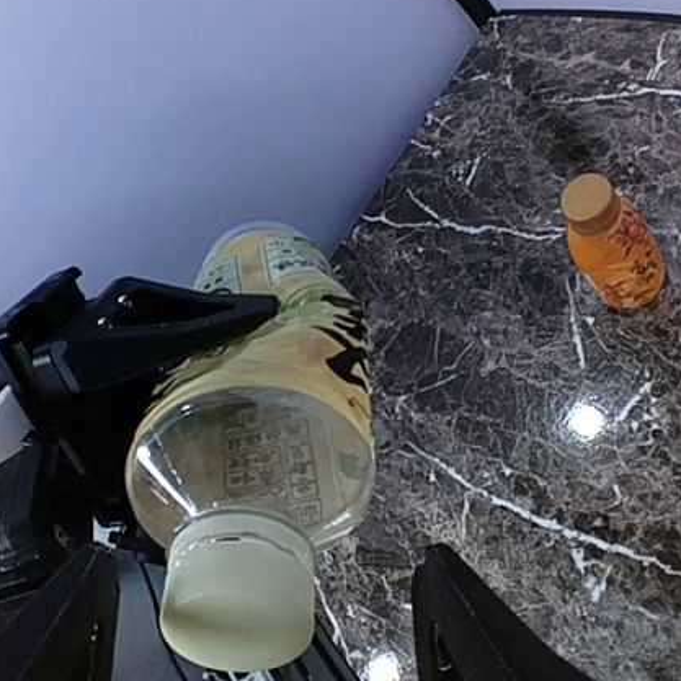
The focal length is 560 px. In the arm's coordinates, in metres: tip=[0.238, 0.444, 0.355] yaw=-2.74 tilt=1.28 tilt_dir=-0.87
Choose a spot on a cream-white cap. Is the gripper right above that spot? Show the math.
Cream-white cap: at (239, 582)
Going straight down, the gripper lands at: (267, 574)
Error right in the picture ≈ -0.002 m
Error up in the picture ≈ -0.002 m
Picture right, in the arm's axes = (cos(yaw), sin(yaw)) = (cos(-2.74), sin(-2.74)) = (-0.920, -0.391)
Picture up, in the arm's axes = (-sin(yaw), cos(yaw)) = (0.391, -0.920)
Move = error right · picture right + error up · picture up = -0.002 · (-0.920, -0.391) + (-0.002) · (0.391, -0.920) = (0.001, 0.003) m
Goal = tip + move = (0.238, 0.444) + (0.001, 0.003) = (0.239, 0.447) m
Length of the move = √(0.001² + 0.003²) = 0.003 m
Lined up (within 0.02 m)? 0.003 < 0.02, so yes
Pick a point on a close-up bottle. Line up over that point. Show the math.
Close-up bottle: at (250, 472)
Going straight down, the gripper lands at: (267, 574)
Error right in the picture ≈ -0.014 m
Error up in the picture ≈ 0.026 m
Picture right, in the arm's axes = (cos(yaw), sin(yaw)) = (cos(-2.74), sin(-2.74)) = (-0.920, -0.391)
Picture up, in the arm's axes = (-sin(yaw), cos(yaw)) = (0.391, -0.920)
Move = error right · picture right + error up · picture up = -0.014 · (-0.920, -0.391) + 0.026 · (0.391, -0.920) = (0.023, -0.018) m
Goal = tip + move = (0.238, 0.444) + (0.023, -0.018) = (0.261, 0.426) m
Length of the move = √(0.023² + (-0.018)²) = 0.029 m
Lined up before moving (within 0.02 m)? 0.029 ≥ 0.02, so no
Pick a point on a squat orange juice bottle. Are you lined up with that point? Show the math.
Squat orange juice bottle: at (613, 247)
Going straight down, the gripper lands at: (267, 574)
Error right in the picture ≈ 0.077 m
Error up in the picture ≈ 0.215 m
Picture right, in the arm's axes = (cos(yaw), sin(yaw)) = (cos(-2.74), sin(-2.74)) = (-0.920, -0.391)
Picture up, in the arm's axes = (-sin(yaw), cos(yaw)) = (0.391, -0.920)
Move = error right · picture right + error up · picture up = 0.077 · (-0.920, -0.391) + 0.215 · (0.391, -0.920) = (0.013, -0.228) m
Goal = tip + move = (0.238, 0.444) + (0.013, -0.228) = (0.251, 0.216) m
Length of the move = √(0.013² + (-0.228)²) = 0.228 m
Lined up (within 0.02 m)? 0.228 ≥ 0.02, so no
